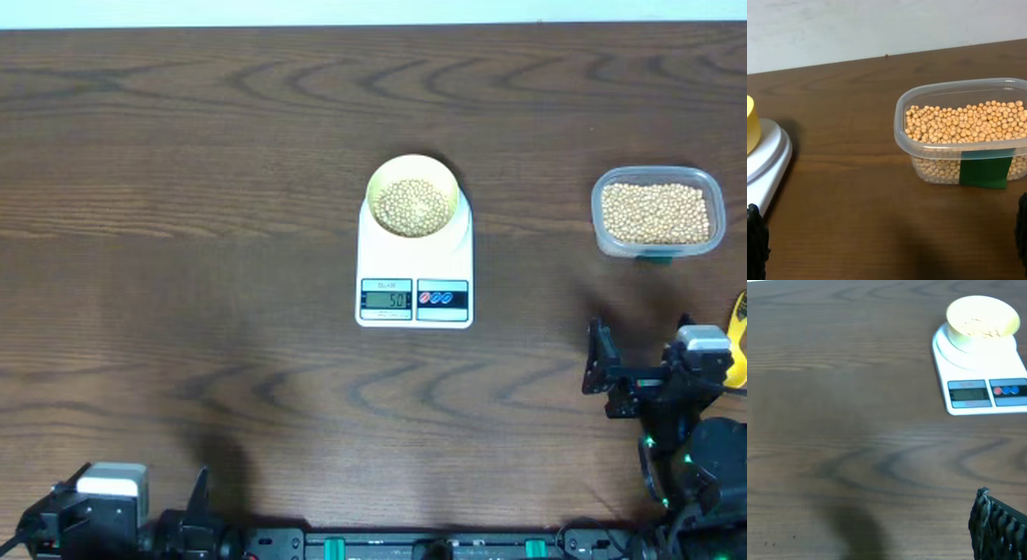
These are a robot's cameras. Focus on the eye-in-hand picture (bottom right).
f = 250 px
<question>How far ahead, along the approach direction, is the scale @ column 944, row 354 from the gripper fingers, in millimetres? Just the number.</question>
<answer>401</answer>
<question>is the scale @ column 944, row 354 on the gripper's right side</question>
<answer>yes</answer>
